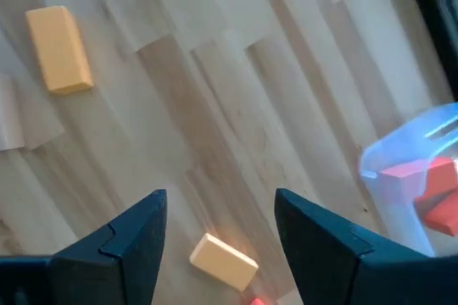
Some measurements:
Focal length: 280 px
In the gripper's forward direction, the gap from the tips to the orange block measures 11.4 centimeters.
